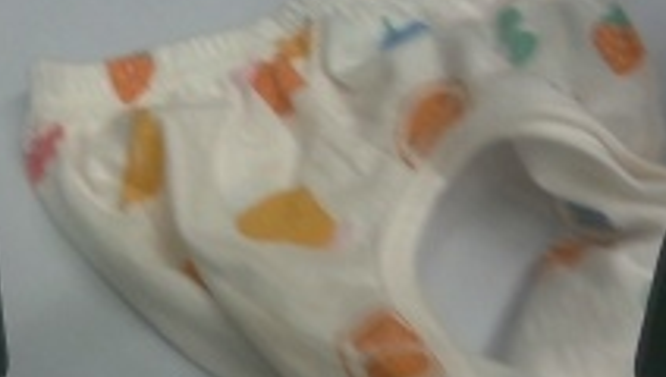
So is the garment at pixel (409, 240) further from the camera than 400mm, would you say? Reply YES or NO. NO
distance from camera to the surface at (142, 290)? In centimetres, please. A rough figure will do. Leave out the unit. 20
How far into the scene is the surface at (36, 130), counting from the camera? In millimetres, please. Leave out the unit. 226
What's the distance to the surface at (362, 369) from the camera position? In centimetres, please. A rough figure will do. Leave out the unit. 18
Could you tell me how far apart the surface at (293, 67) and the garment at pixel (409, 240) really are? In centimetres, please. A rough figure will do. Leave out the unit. 9
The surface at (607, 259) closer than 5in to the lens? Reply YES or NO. NO
